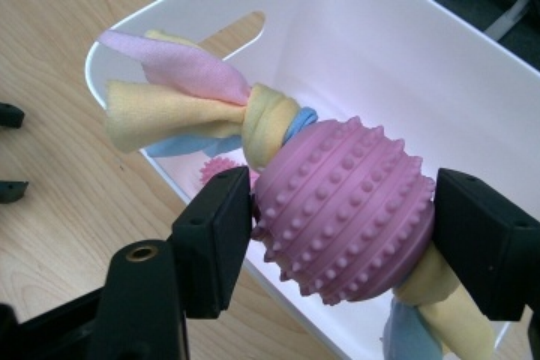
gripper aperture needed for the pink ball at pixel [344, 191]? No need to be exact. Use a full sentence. The width of the pink ball at pixel [344, 191] is 49 millimetres.
